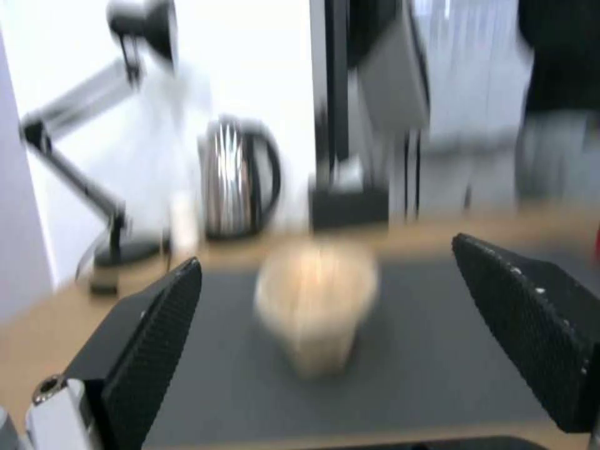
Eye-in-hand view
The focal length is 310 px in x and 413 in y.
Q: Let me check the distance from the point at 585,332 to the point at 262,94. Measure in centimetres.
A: ~80.9 centimeters
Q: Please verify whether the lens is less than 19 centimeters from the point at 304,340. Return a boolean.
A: false
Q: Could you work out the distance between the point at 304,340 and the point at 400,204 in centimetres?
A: ~259.4 centimeters
